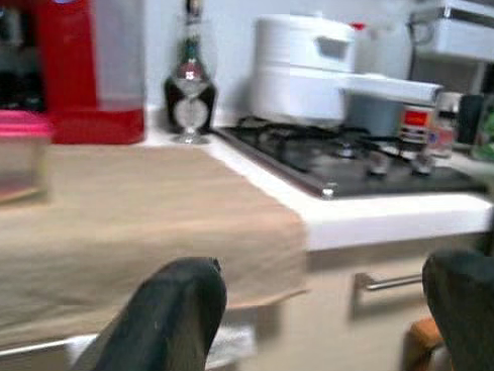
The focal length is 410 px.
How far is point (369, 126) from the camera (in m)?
0.902
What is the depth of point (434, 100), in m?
0.675
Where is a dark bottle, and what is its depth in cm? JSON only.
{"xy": [174, 95], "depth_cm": 74.3}
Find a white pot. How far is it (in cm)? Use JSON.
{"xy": [295, 78], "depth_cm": 71.0}
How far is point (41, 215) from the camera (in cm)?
34.4
